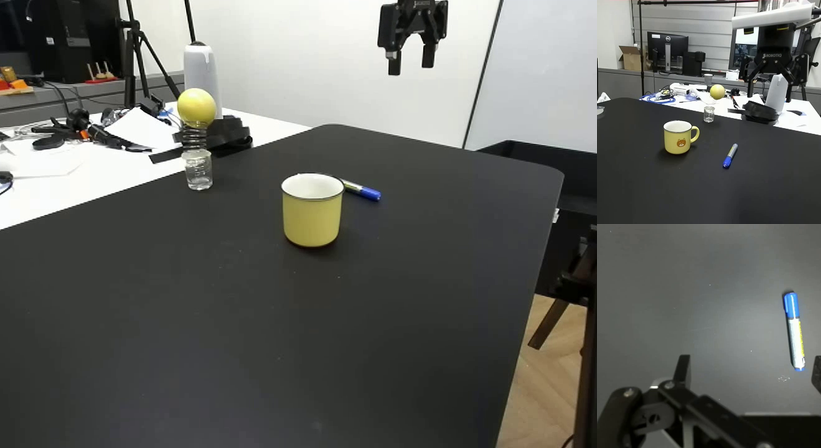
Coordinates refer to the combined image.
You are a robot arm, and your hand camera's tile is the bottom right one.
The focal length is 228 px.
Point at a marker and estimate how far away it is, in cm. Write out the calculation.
Pixel: (795, 333)
Edges: (789, 292), (798, 370)
Span in pixels = sqrt((798 - 789)**2 + (370 - 292)**2) = 79 px
True span ~ 13.2 cm
Depth = focal length * true span / span in pixels = 228 * 13.2 / 79 = 38.1 cm
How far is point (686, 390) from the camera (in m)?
0.112
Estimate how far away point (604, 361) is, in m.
0.421
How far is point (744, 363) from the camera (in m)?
0.400
